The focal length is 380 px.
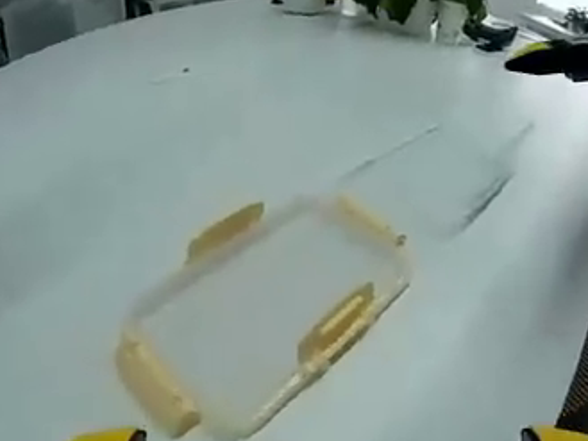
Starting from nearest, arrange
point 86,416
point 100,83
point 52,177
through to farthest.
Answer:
point 86,416
point 52,177
point 100,83

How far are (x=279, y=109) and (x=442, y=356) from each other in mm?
332

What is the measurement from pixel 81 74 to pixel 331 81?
1.483 feet

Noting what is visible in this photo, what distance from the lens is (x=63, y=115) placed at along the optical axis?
1.456 ft

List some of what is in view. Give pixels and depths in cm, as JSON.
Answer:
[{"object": "smooth white table", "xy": [109, 165], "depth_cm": 34.6}]

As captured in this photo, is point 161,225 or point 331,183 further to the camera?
point 331,183

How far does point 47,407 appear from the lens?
167 millimetres

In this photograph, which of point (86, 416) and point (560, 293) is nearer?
point (86, 416)

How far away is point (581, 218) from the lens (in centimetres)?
32.0

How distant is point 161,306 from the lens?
226 mm

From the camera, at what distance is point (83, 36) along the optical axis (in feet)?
2.748

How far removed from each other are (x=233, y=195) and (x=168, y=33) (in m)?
0.654

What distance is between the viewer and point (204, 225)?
28.3 cm

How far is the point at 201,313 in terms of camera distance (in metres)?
0.223

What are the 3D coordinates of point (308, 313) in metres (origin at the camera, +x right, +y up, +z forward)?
(0.008, -0.056, 0.226)

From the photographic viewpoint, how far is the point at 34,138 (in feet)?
1.312

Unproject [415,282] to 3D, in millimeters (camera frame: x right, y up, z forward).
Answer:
(82, -42, 246)

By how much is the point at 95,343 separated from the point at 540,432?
9.12 inches
